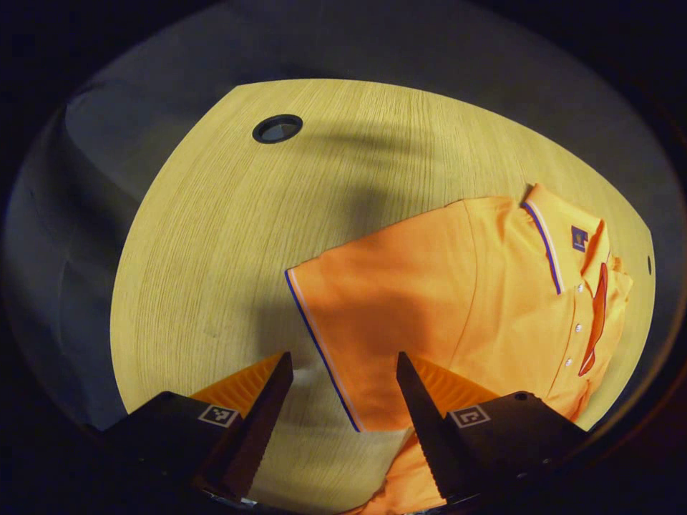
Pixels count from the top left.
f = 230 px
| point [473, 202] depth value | 0.164 meters |
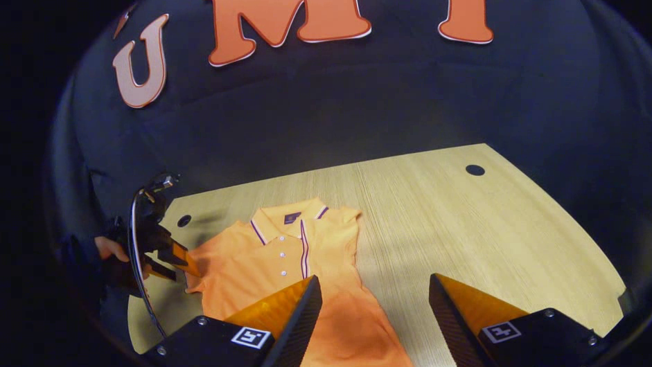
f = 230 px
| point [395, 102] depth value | 0.477 meters |
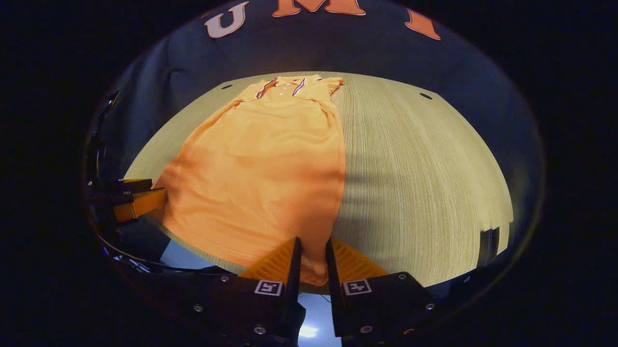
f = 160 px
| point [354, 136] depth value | 0.223 meters |
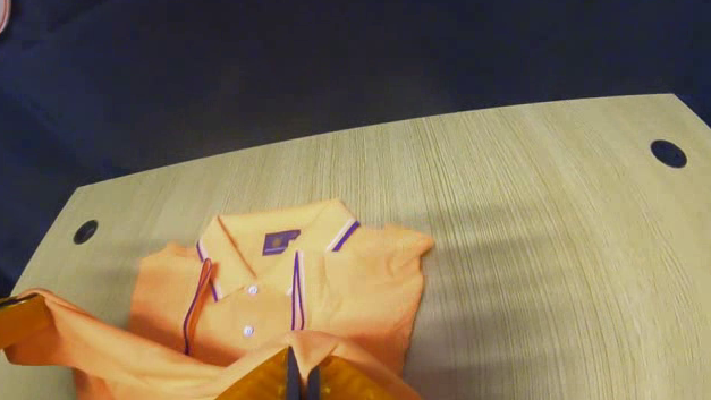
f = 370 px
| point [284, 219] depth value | 0.369 meters |
